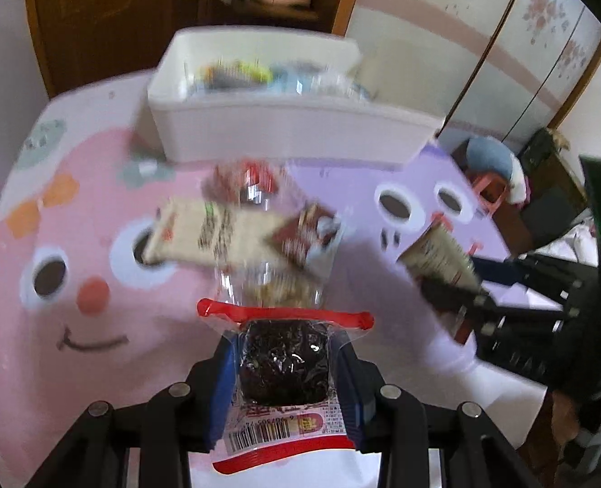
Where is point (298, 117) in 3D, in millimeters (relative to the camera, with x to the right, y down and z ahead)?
(0, -117, 238)

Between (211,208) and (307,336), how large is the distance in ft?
0.513

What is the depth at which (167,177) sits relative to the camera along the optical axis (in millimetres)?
253

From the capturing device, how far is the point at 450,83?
1.006 meters

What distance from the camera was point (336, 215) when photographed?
26.8cm

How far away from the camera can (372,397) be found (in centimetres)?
7.2

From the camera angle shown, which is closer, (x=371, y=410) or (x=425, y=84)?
(x=371, y=410)

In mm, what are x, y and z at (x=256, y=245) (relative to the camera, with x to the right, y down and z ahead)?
(-34, 1, 216)

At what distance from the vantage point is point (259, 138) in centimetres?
25.3

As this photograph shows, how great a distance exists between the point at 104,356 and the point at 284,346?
0.503 ft

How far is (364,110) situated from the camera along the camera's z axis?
0.240 metres

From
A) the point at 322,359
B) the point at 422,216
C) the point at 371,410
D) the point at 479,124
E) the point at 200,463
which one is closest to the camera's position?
the point at 371,410

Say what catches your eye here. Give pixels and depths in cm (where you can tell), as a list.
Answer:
- cream flat packet (210, 234): 21.3 cm
- brown packet (305, 234): 22.2 cm
- clear red-topped packet (251, 184)
- clear red-edged packet (283, 369)

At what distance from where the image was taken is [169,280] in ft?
0.655

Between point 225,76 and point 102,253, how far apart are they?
0.195m

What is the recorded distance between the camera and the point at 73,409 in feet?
0.415

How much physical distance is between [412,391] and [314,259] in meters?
0.136

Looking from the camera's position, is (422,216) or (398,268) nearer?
(398,268)
